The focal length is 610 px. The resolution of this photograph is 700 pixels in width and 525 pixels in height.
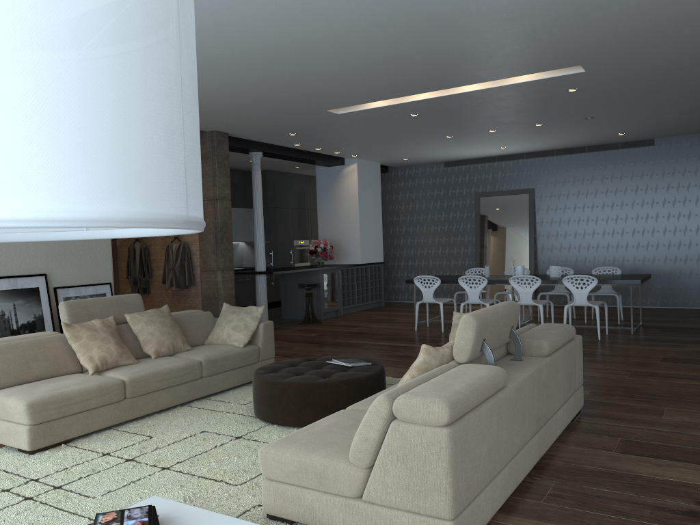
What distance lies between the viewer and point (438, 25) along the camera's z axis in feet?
15.4

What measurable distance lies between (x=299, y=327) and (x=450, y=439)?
7.58 m

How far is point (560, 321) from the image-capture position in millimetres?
9471

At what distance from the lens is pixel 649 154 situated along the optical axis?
35.3 ft

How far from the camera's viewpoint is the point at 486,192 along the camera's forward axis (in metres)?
12.3

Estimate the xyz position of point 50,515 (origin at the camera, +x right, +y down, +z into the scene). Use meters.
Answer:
(-1.51, 1.27, 3.05)

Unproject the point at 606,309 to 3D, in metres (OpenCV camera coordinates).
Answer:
(3.41, 0.62, 8.05)

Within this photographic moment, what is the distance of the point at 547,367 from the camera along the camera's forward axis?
12.0 ft

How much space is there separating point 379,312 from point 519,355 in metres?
8.08

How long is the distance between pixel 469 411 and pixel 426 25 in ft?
10.6

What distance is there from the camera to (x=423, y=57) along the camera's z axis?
548 centimetres

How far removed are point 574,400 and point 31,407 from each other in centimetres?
368

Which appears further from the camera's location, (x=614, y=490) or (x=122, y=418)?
(x=122, y=418)

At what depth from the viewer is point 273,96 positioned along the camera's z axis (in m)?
6.73

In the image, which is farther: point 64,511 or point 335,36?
point 335,36

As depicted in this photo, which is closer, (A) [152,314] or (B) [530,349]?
(B) [530,349]

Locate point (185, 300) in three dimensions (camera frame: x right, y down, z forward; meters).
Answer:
(-2.48, 0.57, 9.14)

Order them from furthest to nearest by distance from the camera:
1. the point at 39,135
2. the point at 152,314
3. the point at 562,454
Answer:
the point at 152,314 > the point at 562,454 > the point at 39,135

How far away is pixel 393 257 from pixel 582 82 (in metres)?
7.35

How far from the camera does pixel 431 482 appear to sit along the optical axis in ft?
7.98

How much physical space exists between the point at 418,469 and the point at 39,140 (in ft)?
7.11

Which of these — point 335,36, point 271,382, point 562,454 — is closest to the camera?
point 562,454

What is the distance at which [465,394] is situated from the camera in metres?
2.56
